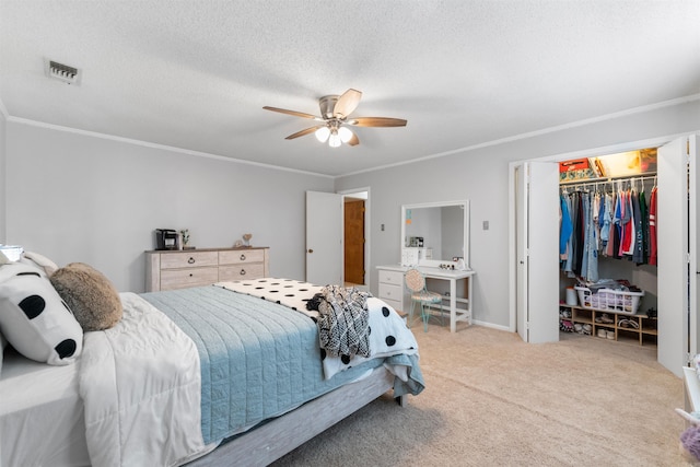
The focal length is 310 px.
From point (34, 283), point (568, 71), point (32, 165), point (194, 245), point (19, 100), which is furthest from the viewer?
point (194, 245)

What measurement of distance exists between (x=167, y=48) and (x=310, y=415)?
90.9 inches

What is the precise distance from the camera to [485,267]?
13.1ft

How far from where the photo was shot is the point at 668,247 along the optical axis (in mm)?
2707

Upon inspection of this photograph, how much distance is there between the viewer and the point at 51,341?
113 centimetres

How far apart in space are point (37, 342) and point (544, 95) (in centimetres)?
347

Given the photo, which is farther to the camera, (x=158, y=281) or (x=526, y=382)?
(x=158, y=281)

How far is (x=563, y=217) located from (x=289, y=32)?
3673 mm

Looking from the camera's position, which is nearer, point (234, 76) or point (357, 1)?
point (357, 1)

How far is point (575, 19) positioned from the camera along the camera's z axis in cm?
167

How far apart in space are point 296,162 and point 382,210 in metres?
1.60

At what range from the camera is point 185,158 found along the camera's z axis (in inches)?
167

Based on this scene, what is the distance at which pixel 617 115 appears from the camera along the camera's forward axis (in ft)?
9.77

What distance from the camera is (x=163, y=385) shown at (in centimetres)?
114

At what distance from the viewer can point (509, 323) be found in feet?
12.3

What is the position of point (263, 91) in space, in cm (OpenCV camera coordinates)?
(-70, -114, 247)

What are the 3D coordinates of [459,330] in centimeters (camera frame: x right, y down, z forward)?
(134, 119, 377)

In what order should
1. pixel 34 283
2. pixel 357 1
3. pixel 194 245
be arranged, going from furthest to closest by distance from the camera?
1. pixel 194 245
2. pixel 357 1
3. pixel 34 283

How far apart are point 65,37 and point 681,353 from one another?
16.1ft

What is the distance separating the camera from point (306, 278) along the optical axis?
5.50m

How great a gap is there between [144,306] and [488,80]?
283cm

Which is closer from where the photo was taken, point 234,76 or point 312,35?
point 312,35

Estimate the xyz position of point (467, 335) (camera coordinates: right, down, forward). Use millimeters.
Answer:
(1373, 1188, 3600)
